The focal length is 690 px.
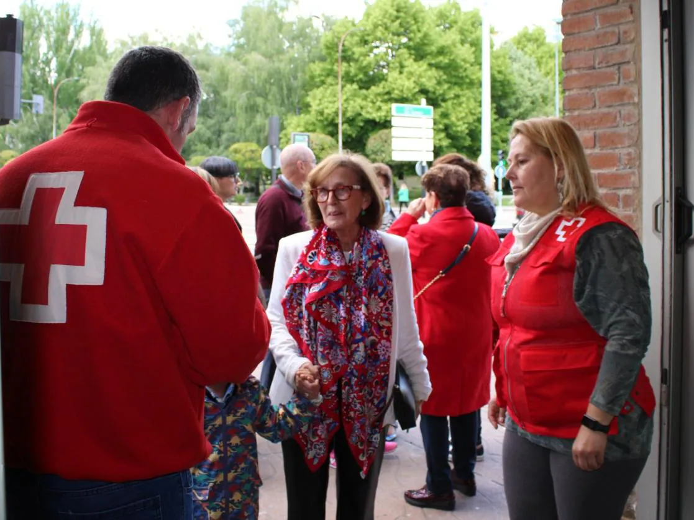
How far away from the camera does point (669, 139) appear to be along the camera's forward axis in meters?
2.73

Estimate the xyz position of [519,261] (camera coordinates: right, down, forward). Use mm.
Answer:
(574, 5, 2280)

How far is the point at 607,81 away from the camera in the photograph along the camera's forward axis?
3138 mm

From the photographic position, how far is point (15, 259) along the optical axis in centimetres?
146

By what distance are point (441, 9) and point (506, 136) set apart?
903 cm

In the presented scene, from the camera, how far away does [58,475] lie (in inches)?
57.8

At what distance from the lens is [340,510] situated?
2795mm

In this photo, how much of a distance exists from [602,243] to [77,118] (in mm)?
1477

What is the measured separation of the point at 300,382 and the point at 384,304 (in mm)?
481

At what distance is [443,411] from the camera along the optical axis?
395 cm

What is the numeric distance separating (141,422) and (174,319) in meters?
0.23

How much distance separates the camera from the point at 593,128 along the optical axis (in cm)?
322

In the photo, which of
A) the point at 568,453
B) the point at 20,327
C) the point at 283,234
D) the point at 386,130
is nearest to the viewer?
the point at 20,327

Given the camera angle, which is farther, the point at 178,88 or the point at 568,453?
the point at 568,453

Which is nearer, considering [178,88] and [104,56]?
[178,88]

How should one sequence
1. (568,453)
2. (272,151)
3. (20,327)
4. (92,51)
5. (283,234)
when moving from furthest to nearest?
(92,51) > (272,151) > (283,234) > (568,453) > (20,327)

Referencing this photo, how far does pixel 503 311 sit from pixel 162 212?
1271mm

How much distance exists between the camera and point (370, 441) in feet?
8.81

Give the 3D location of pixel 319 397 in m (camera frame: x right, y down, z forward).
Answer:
(-0.11, 0.52, 2.60)

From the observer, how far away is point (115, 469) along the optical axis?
1.46m

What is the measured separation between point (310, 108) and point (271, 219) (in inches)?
1445

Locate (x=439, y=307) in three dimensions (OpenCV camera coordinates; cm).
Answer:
(54, 28, 402)

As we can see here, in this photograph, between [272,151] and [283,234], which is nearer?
[283,234]
